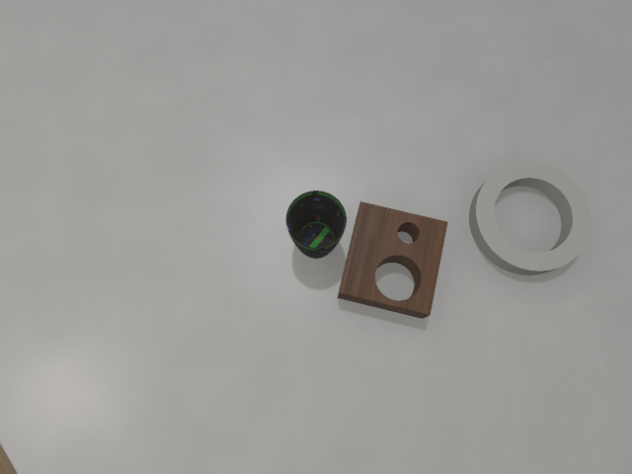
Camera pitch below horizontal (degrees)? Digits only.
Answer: 76
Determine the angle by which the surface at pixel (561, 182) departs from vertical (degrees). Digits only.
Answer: 89
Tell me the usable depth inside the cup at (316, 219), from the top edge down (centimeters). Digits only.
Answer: 7.4
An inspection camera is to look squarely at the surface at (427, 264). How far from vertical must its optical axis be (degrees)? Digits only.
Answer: 0
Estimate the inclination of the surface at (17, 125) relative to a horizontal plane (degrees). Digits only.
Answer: 0
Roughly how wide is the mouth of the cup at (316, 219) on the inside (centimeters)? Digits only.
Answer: 5.0
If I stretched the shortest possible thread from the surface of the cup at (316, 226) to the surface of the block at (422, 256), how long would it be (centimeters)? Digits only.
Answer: 1.1
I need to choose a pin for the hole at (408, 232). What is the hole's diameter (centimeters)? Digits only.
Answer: 2.1
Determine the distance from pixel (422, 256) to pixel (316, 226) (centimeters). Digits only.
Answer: 11.0
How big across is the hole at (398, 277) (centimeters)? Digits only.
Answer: 4.2
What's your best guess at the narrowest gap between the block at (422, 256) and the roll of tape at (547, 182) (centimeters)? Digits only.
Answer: 3.1
